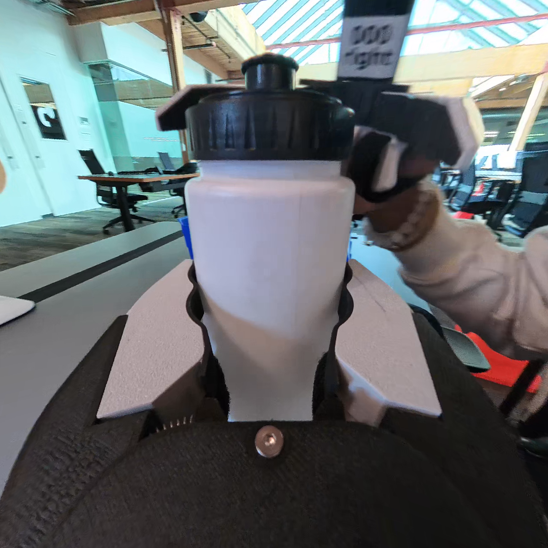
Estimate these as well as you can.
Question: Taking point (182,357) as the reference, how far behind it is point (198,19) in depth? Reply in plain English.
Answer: Around 3.748 meters, I think.

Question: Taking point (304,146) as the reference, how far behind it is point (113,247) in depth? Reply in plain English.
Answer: Around 0.521 meters, I think.

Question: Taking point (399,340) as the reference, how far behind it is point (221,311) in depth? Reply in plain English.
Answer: Around 0.020 meters, I think.

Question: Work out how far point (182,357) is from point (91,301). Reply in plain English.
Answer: About 0.381 meters, straight-line.

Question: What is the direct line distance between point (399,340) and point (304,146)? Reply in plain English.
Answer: It comes to 0.067 meters.

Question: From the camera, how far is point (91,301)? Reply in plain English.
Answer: 0.358 meters.

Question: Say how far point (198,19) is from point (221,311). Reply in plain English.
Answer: It comes to 5.619 meters.

